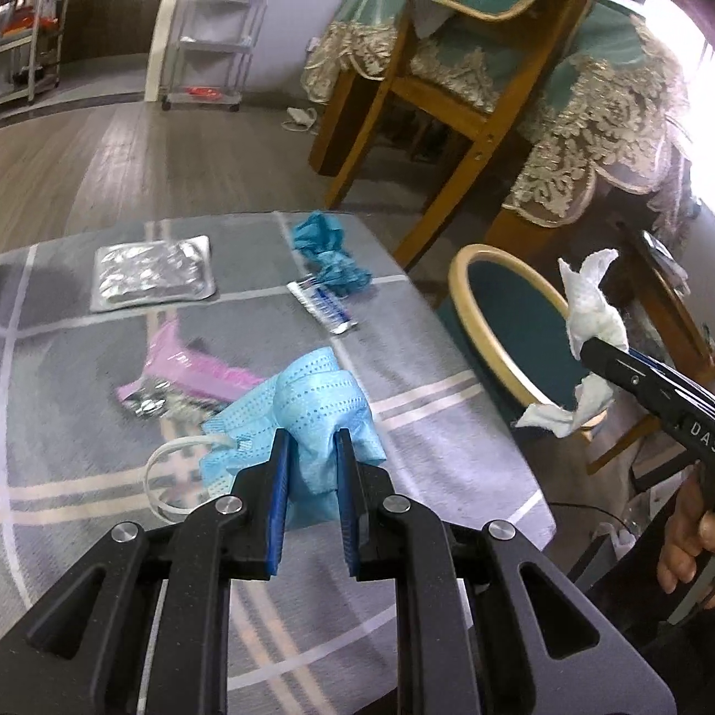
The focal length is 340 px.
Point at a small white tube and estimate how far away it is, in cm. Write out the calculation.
Pixel: (323, 306)
Opposite edges: (299, 281), (349, 330)
Apparent size = sqrt((349 - 299)^2 + (330 - 281)^2) = 70 px
True size ≈ 5.7 cm
Depth = focal length * true size / apparent size = 340 * 5.7 / 70 = 27.7 cm
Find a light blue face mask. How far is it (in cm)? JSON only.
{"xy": [317, 402], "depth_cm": 11.6}
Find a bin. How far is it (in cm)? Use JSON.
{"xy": [499, 308], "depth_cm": 44.8}
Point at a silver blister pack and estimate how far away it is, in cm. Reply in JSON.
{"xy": [152, 273], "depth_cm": 23.4}
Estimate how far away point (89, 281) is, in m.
0.22
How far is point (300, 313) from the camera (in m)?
0.26
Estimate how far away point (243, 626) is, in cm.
13.2
